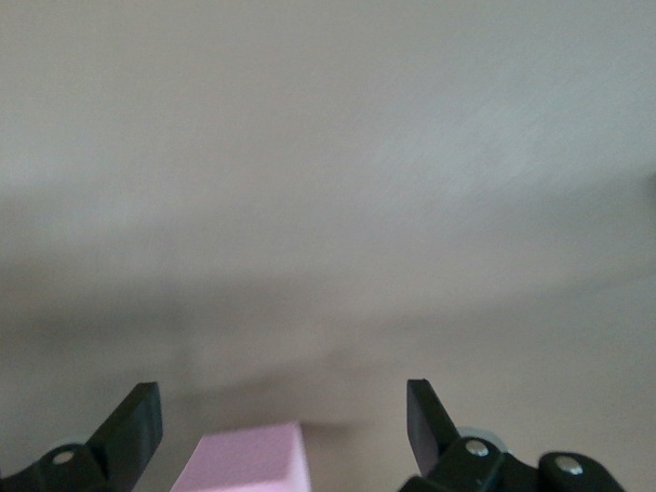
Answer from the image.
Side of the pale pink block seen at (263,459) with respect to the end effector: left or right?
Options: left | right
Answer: left
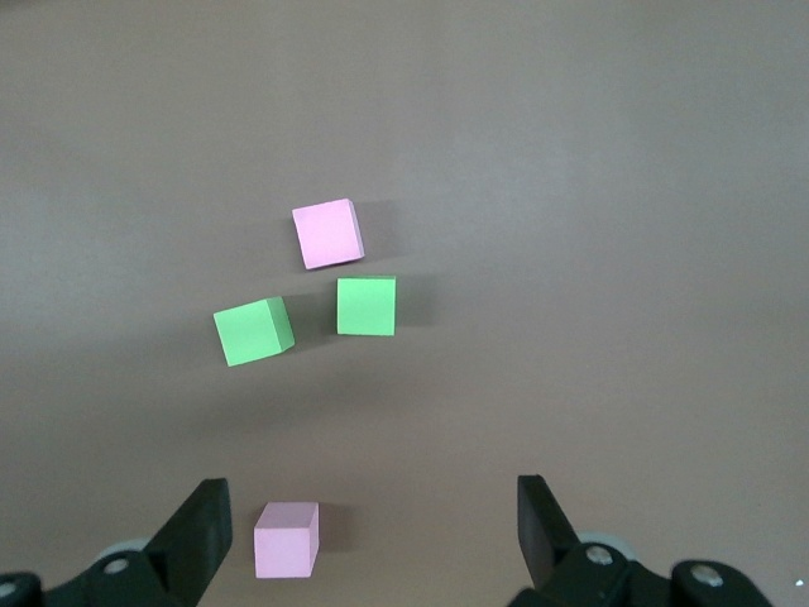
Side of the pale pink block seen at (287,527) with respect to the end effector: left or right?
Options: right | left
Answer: left
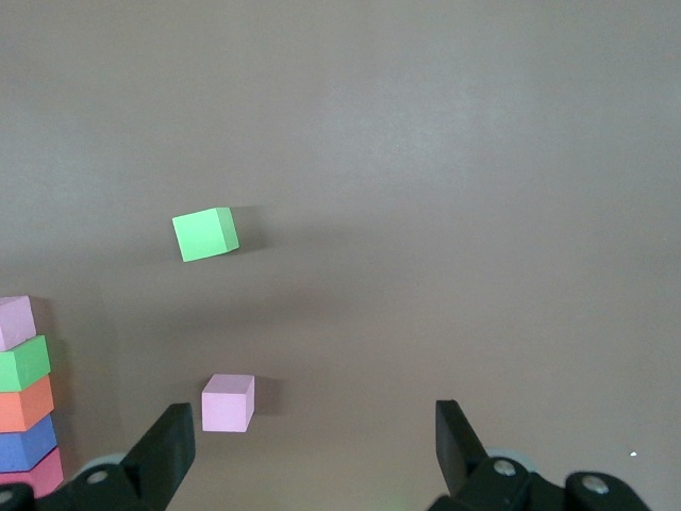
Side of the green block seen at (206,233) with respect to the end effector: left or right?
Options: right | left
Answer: left
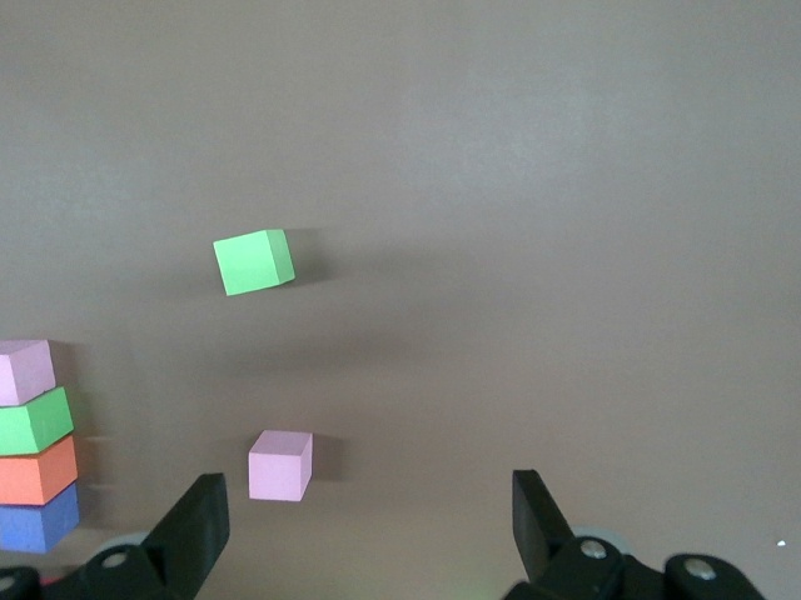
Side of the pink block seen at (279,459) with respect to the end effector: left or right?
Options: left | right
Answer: left
